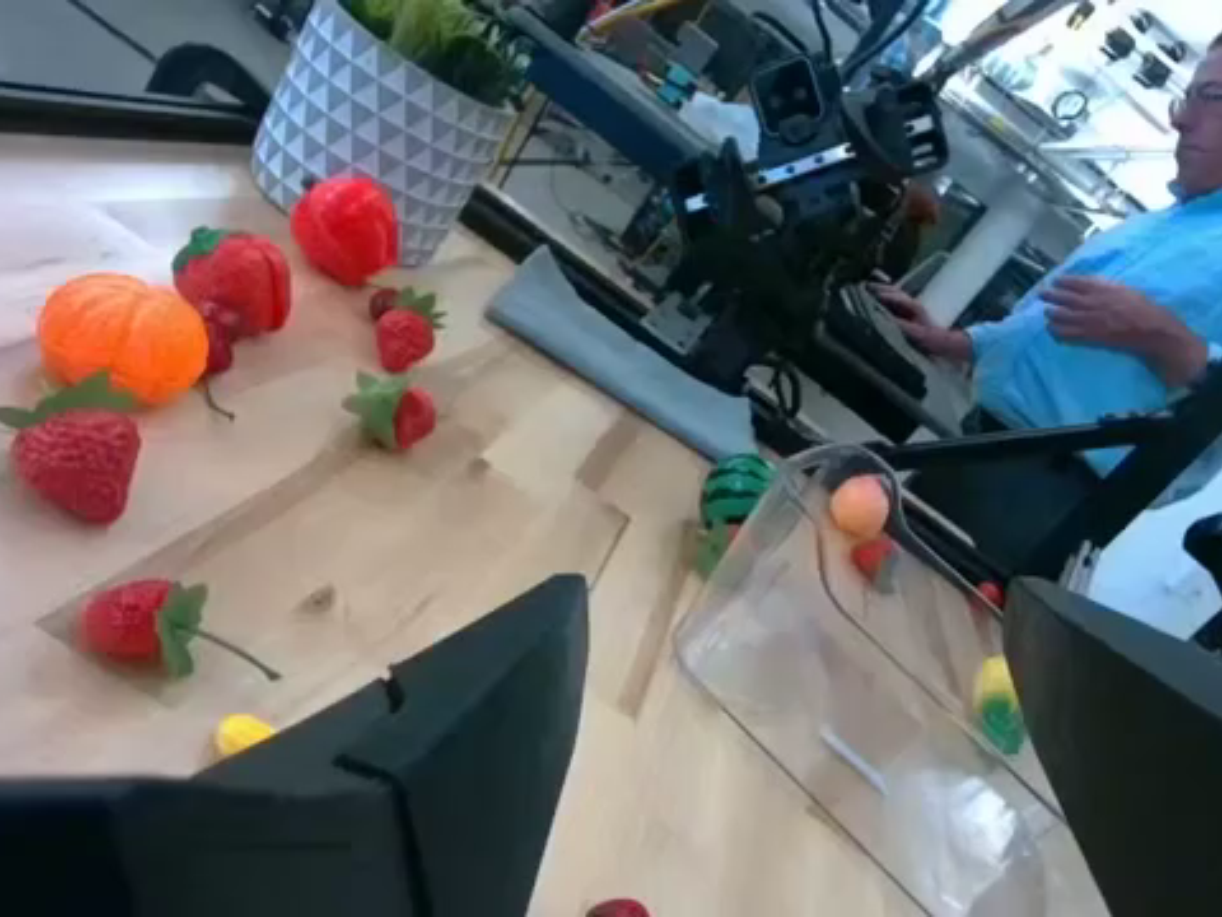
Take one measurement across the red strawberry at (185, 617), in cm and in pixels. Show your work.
Physical size ≈ 2.5 cm
Edge pixels: (175, 676), (191, 586)
Apparent size = sqrt((191 - 175)^2 + (676 - 586)^2) = 91 px
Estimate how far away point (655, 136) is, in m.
1.073
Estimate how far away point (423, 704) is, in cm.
6.9
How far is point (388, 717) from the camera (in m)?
0.067
